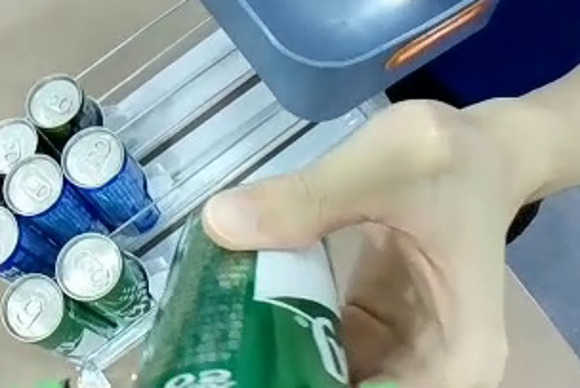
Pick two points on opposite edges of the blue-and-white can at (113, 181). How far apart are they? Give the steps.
Real span ≈ 4.9 cm
Opposite edges: (89, 202), (136, 163)
Span in the image = √((136 − 89)² + (202 − 163)²) = 61 px
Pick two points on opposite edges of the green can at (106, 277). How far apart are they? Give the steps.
Real span ≈ 4.7 cm
Opposite edges: (89, 307), (122, 253)
Span in the image = √((122 − 89)² + (307 − 253)²) = 63 px
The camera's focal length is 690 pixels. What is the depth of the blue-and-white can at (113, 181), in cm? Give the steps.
Depth = focal length × real span / span in the image = 690 × 4.9 / 61 = 55.4 cm
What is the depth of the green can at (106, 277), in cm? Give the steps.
Depth = focal length × real span / span in the image = 690 × 4.7 / 63 = 51.5 cm
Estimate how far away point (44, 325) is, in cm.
49.7
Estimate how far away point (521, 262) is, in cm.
146.1
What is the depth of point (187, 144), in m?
0.67
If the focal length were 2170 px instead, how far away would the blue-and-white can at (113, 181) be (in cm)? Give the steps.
Depth = focal length × real span / span in the image = 2170 × 4.9 / 61 = 174.3 cm
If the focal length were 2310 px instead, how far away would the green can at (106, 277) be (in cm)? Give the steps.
Depth = focal length × real span / span in the image = 2310 × 4.7 / 63 = 172.3 cm
